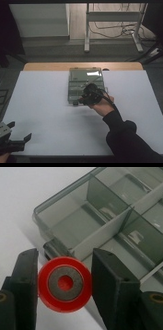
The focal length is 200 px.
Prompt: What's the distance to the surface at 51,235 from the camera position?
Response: About 15.7 cm

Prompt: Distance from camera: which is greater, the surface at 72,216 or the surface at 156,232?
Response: The surface at 72,216

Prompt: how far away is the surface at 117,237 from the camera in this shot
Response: About 20.4 cm

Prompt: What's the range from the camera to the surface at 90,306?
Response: About 17.5 cm

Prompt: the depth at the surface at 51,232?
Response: About 15.5 cm

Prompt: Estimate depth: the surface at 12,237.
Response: About 19.7 cm

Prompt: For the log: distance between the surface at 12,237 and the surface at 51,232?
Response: About 6.2 cm

